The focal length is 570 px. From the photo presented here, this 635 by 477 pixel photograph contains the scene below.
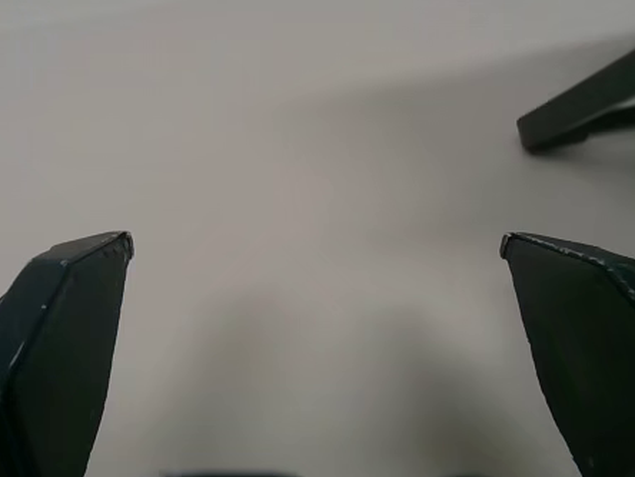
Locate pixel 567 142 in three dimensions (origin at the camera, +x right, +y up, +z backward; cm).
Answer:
(8.6, 3.3, -19.9)

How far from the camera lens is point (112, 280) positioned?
90mm

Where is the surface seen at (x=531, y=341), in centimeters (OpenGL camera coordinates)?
(3.5, -1.7, -9.7)

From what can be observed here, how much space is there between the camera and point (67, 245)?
3.48 inches

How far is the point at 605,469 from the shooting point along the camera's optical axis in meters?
0.077

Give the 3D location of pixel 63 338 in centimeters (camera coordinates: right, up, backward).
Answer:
(-3.1, -1.2, -6.8)

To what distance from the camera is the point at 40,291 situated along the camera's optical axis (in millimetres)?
68

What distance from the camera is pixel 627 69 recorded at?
0.157 meters

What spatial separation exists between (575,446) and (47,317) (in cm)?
7.3

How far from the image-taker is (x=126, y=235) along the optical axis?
102 mm

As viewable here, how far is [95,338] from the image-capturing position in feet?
0.258

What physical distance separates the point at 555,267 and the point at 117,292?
0.229ft

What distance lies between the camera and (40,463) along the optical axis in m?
0.063

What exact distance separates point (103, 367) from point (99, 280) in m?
0.013

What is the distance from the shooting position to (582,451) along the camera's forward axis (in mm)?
82
